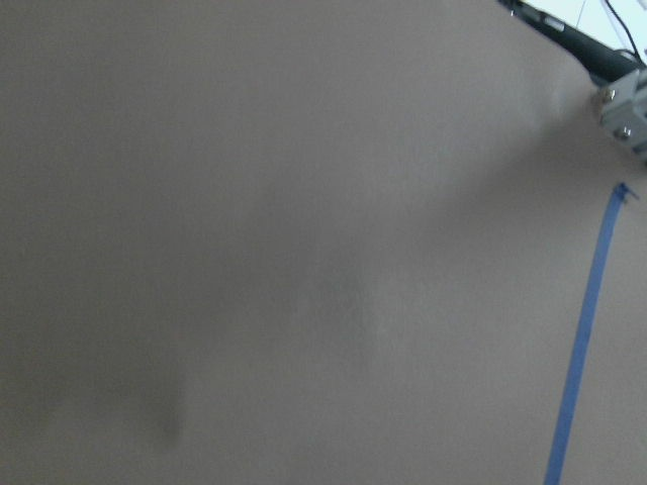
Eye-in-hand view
Q1. Which of these two is further from the camera: the point at [438, 151], the point at [313, 243]?
A1. the point at [438, 151]

Q2. How far would I have to move to get from the point at [72, 152] to the point at [438, 151] in a straight line (centimeters)?
A2. approximately 17.6 centimetres

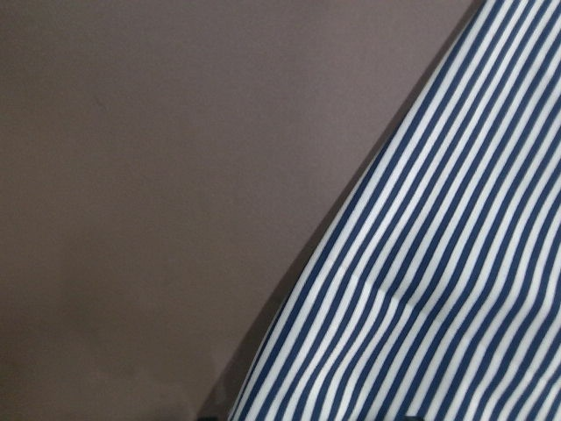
Q3. How far would I have to move to get from the point at [403, 314] to the point at [380, 236] in a straight line (centimeters)?
A3. approximately 3.3 centimetres

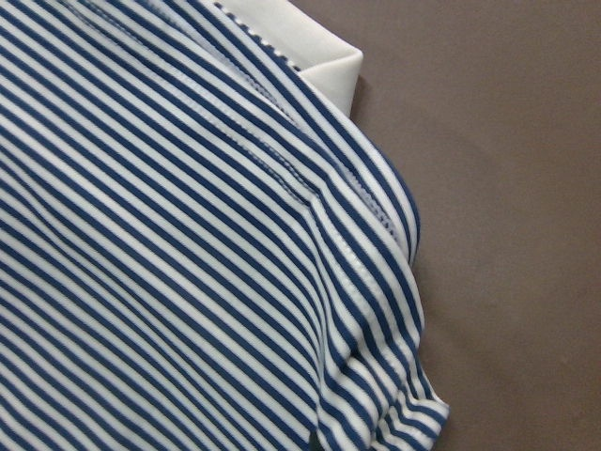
Q4. How far would I have to move to get from the point at [17, 396] to the point at [485, 59] in a straight line (centimeters)?
A4. approximately 22.9 centimetres

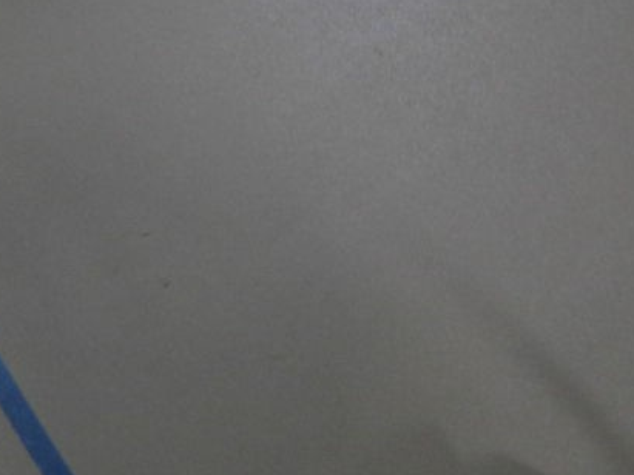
Q5. How far would I have to move to get from the point at [320, 201] to the point at [617, 173] in a straight line (centimeters)?
A5. approximately 10.4 centimetres

